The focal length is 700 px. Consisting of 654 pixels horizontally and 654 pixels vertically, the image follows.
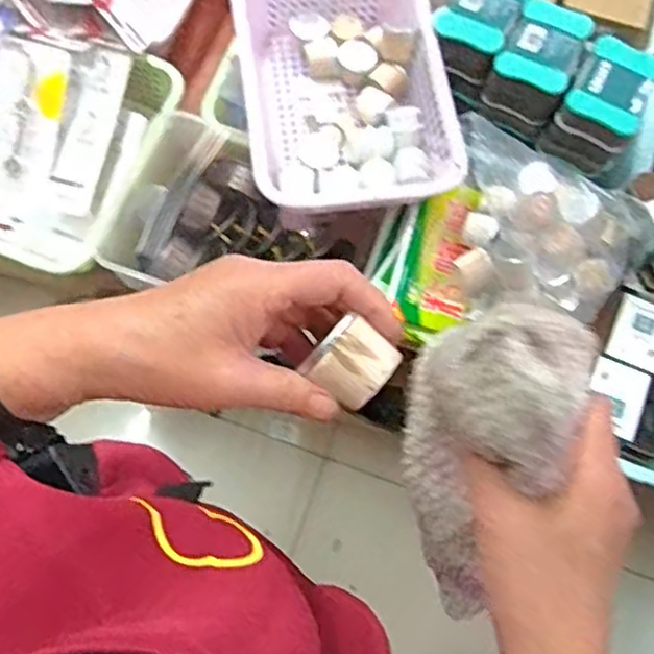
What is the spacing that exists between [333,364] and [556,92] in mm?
594

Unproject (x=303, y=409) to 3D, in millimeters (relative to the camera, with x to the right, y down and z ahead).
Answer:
(-11, 39, 332)

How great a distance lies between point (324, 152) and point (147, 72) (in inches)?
10.36

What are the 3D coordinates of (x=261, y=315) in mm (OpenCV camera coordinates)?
(-29, -5, 311)

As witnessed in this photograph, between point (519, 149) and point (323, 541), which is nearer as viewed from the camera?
point (519, 149)

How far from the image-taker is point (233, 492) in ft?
4.513

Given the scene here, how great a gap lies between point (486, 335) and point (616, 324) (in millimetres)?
565

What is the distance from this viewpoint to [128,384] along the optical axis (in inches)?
12.08

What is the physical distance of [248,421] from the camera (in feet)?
4.551

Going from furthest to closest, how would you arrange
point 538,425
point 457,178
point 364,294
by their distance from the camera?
point 457,178 → point 364,294 → point 538,425

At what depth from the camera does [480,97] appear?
82.9cm

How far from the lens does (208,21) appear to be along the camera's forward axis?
3.346ft

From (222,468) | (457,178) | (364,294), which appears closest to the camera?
(364,294)

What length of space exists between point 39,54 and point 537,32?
0.592m

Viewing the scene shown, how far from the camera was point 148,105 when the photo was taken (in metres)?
0.893

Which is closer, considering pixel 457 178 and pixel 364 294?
pixel 364 294

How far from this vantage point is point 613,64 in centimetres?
79.4

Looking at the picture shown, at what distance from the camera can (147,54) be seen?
0.875 metres

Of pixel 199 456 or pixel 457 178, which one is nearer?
pixel 457 178

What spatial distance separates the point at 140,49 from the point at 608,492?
2.587ft

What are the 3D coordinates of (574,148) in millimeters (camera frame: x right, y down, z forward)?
(287, -207, 818)

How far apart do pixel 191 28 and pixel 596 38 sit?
564 millimetres

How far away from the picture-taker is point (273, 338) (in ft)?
1.215
